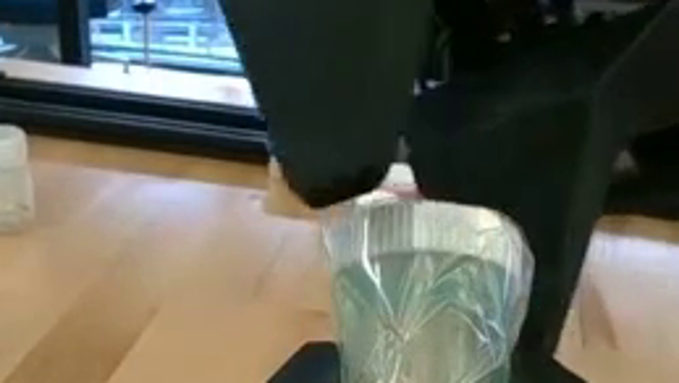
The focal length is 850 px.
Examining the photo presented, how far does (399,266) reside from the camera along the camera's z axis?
0.341ft

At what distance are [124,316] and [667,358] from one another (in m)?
0.302

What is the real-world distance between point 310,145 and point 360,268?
16 mm

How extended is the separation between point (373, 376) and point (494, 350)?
0.049ft

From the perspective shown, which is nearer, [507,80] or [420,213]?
[420,213]

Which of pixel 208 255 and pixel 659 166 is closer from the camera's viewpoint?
pixel 659 166

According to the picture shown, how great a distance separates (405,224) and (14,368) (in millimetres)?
369

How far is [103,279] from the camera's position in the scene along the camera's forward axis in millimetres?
503

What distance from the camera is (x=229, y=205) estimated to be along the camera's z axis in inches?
23.77

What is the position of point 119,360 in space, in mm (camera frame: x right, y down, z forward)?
(-112, 87, 431)

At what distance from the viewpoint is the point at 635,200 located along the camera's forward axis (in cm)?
20.9

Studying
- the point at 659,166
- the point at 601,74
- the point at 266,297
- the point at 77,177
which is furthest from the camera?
the point at 77,177

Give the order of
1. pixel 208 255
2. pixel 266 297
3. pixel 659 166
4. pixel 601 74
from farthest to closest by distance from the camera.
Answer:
pixel 208 255 → pixel 266 297 → pixel 659 166 → pixel 601 74

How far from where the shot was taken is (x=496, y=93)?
0.532 ft

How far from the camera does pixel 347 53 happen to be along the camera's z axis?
4.14 inches

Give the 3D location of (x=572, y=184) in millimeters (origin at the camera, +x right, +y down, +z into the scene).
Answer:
(38, -1, 138)

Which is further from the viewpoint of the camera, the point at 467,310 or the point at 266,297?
the point at 266,297

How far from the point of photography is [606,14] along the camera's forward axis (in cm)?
16.6

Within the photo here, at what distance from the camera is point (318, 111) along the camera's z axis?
104 mm

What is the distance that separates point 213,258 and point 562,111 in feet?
1.338

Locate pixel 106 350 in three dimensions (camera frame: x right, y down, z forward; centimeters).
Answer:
(-12.1, 8.3, 44.0)

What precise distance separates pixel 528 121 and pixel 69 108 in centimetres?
61.2

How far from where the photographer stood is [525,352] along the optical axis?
100mm
